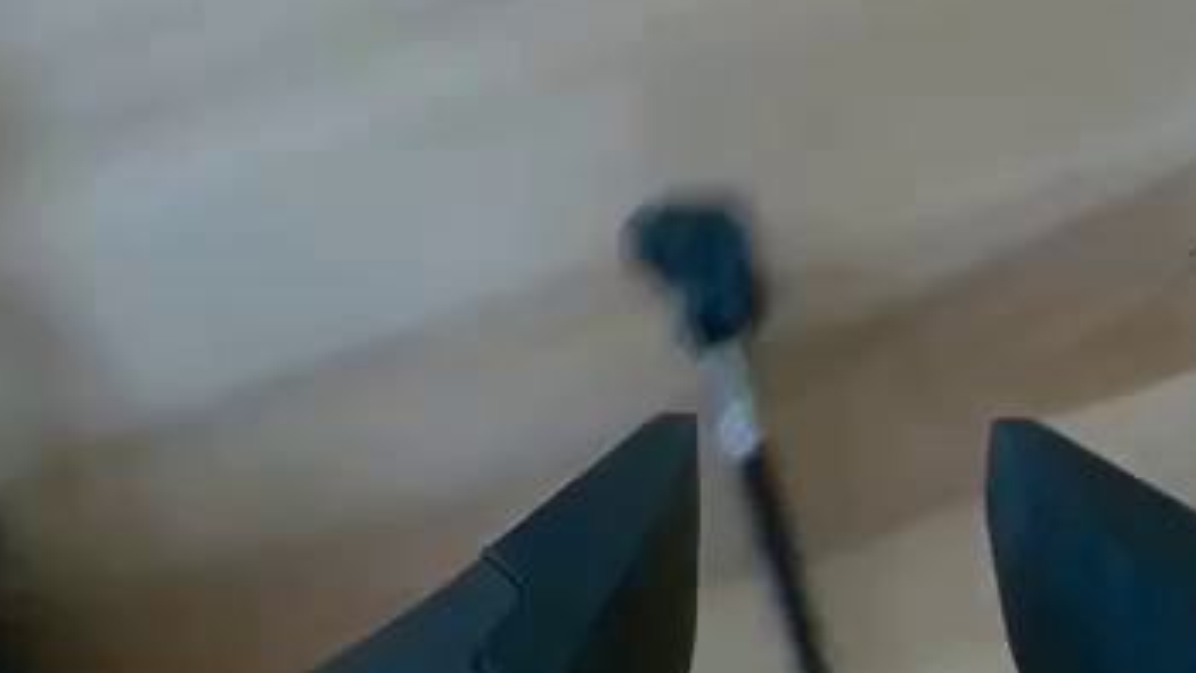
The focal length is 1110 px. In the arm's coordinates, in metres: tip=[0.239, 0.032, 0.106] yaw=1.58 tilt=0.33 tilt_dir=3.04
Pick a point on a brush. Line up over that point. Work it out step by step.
Brush: pixel (750, 442)
Spot straight below the gripper: (792, 370)
Gap right in the image ≈ -0.008 m
Gap up in the image ≈ -0.014 m
Image right, in the arm's axes = (cos(yaw), sin(yaw)) = (cos(1.58), sin(1.58)) = (-0.009, 1.000)
Image up, in the arm's axes = (-sin(yaw), cos(yaw)) = (-1.000, -0.009)
Move = gap right * image right + gap up * image up = -0.008 * (-0.009, 1.000) + (-0.014) * (-1.000, -0.009) = (0.014, -0.008) m
Target = tip + move = (0.239, 0.032) + (0.014, -0.008) = (0.253, 0.024) m
Distance to move = sqrt(0.014^2 + (-0.008)^2) = 0.016 m
Lined up already (within 0.02 m)? 0.016 < 0.02, so yes
